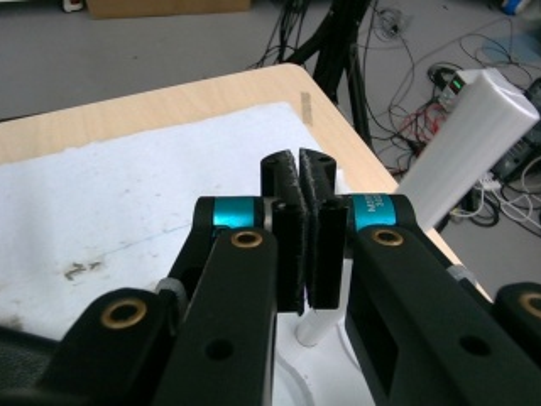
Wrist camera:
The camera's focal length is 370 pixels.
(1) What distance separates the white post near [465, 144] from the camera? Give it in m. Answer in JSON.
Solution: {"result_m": 0.11}
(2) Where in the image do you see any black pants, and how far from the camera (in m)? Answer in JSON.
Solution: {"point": null, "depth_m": null}
